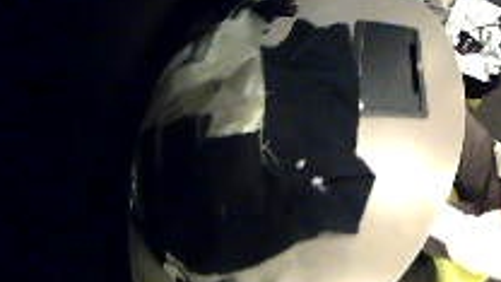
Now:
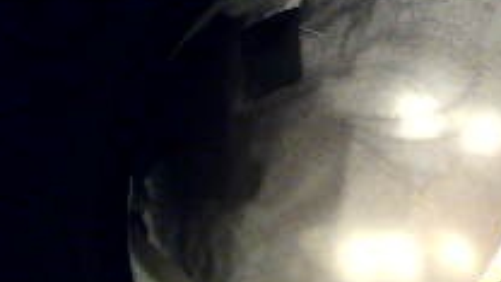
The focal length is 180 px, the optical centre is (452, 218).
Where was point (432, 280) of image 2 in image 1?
[423, 206]
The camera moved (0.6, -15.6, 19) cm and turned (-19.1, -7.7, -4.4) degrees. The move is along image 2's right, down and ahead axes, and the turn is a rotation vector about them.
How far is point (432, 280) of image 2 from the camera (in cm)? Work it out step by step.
Match in image 1: (423, 206)
Lens distortion: small
With the camera's turn undone = (423, 206) rotated by (19.1, 7.7, 4.4) degrees = (450, 141)
Shift in y = 141 - 280 = -139 px
Pixels from centre = 141 - 218 = -77 px
Depth = (focal length * move down - pixels from centre * move ahead) / shift = (180 * (-15.6) - (-77) * 19) / (-139) = (-2808 - (-1463)) / (-139) = -1345 / (-139) = 9.7 cm
